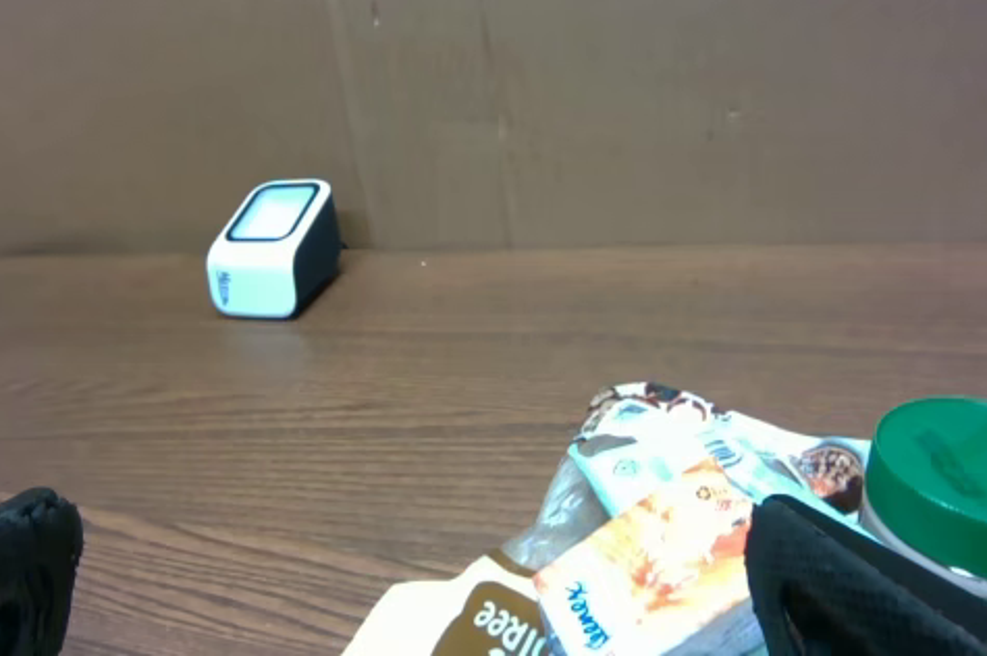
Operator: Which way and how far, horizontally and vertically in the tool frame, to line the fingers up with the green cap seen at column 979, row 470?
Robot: Right: 18.1 cm; down: 7.7 cm
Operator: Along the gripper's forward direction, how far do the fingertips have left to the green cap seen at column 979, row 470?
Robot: Approximately 10.3 cm
